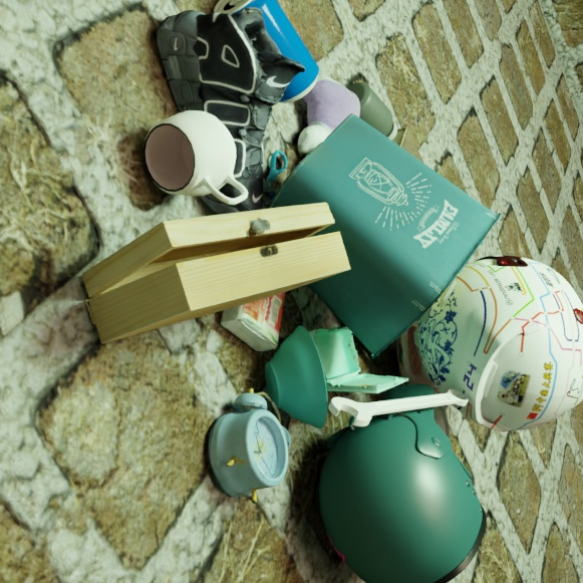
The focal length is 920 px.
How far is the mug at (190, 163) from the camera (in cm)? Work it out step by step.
Opposite edges: (144, 157), (238, 157)
Real size across the view ~ 9.9 cm
Size in pixels = 238 - 144 = 94 px
Depth = focal length * real size / size in pixels = 920 * 9.9 / 94 = 96.9 cm
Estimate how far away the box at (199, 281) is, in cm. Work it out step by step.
Opposite edges: (85, 303), (338, 232)
Real size across the view ~ 26.1 cm
Size in pixels = sqrt((338 - 85)**2 + (303 - 232)**2) = 263 px
Depth = focal length * real size / size in pixels = 920 * 26.1 / 263 = 91.3 cm
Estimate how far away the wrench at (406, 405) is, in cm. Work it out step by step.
Opposite edges: (330, 412), (466, 405)
Real size across the view ~ 16.5 cm
Size in pixels = sqrt((466 - 330)**2 + (412 - 405)**2) = 136 px
Depth = focal length * real size / size in pixels = 920 * 16.5 / 136 = 111.6 cm
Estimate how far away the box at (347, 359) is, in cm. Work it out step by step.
Opposite edges: (310, 333), (407, 380)
Real size across the view ~ 13.7 cm
Size in pixels = sqrt((407 - 310)**2 + (380 - 333)**2) = 108 px
Depth = focal length * real size / size in pixels = 920 * 13.7 / 108 = 116.7 cm
